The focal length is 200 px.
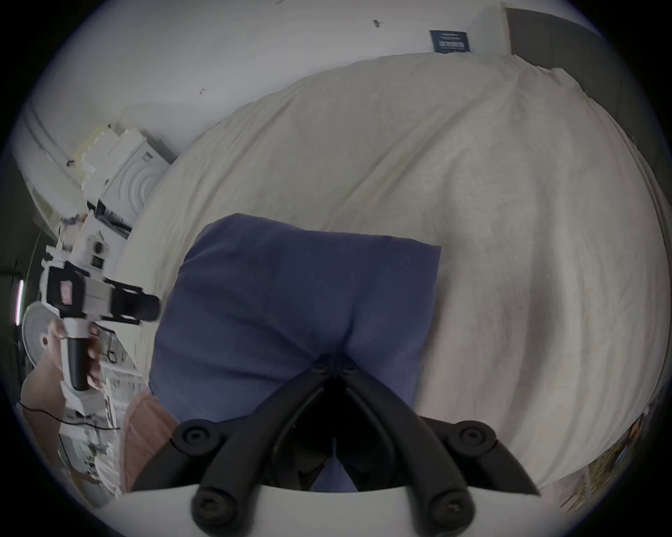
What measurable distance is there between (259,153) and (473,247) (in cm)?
32.2

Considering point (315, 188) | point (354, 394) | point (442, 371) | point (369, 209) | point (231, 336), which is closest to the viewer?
point (354, 394)

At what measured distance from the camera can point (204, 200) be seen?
0.288 m

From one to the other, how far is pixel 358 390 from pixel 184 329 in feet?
0.432

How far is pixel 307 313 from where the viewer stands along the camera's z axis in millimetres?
113

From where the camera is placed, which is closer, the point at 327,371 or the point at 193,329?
the point at 327,371

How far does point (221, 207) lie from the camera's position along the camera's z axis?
0.809ft

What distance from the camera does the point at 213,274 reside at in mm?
134

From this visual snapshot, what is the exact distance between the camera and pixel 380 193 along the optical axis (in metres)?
0.154

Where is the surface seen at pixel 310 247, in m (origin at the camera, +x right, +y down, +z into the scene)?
(-0.016, -0.014, 0.124)

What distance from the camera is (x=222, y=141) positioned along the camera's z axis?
45.9 centimetres

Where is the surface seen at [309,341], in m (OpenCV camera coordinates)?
(-0.015, 0.042, 0.109)

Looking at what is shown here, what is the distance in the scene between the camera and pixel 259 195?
0.716 ft

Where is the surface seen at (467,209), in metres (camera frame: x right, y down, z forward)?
(0.097, -0.044, 0.121)

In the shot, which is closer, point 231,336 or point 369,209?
point 231,336

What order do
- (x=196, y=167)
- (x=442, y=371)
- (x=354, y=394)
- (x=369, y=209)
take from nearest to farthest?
(x=354, y=394) → (x=442, y=371) → (x=369, y=209) → (x=196, y=167)

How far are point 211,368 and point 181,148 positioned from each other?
172.1 centimetres

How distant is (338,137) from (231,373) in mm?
263

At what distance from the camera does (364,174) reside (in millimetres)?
169

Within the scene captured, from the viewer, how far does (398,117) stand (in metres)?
0.191

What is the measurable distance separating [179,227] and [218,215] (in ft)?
0.465

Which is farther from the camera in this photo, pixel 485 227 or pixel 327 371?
pixel 485 227
